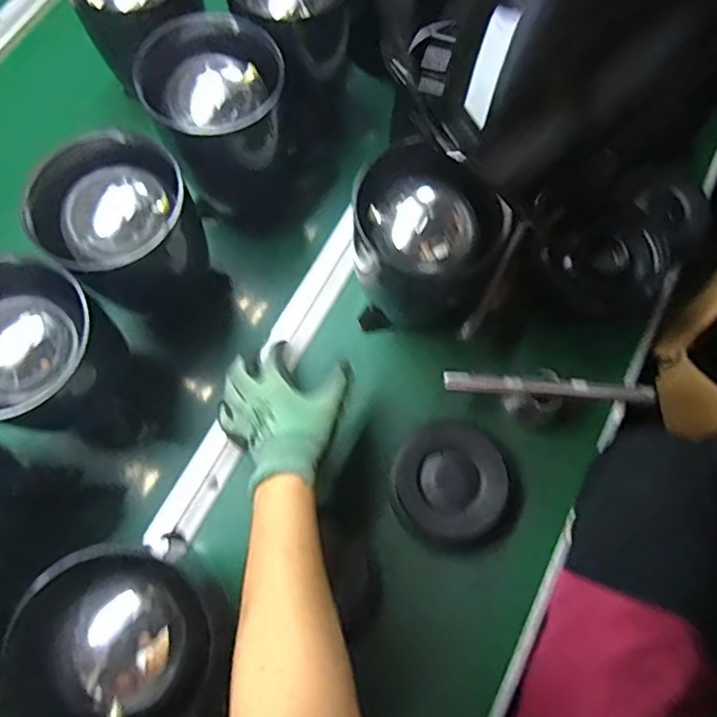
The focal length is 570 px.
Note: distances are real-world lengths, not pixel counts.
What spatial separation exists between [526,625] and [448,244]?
37.5 centimetres

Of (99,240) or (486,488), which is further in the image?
(486,488)

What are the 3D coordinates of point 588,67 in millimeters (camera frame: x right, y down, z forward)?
(327, -414, 799)

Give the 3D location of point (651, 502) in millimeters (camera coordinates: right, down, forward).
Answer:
(274, 135, 528)

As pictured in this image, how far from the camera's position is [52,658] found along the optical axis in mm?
384

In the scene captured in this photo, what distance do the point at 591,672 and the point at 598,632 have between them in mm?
33

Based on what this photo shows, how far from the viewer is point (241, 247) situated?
0.700 metres

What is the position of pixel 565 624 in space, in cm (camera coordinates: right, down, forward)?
(19.1, 24.6, 52.5)

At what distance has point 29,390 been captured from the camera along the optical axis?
458 millimetres

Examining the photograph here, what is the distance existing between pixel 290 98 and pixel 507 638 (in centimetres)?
61.4

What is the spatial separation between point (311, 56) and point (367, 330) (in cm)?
30.9

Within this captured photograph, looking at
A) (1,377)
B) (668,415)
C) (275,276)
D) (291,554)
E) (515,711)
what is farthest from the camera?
(275,276)

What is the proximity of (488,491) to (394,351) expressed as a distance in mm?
180

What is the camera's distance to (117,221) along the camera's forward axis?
49.6 cm

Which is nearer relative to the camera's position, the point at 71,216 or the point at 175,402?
the point at 71,216

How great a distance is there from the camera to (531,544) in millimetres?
581

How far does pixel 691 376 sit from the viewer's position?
2.015 ft

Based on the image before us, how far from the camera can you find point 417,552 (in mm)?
576

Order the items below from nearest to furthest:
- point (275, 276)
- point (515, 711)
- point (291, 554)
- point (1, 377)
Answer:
point (291, 554) → point (1, 377) → point (515, 711) → point (275, 276)

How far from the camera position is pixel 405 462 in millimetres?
566

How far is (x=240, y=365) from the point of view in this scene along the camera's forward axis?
0.552 m

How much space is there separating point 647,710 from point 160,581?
38.8 centimetres

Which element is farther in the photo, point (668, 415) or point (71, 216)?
point (668, 415)
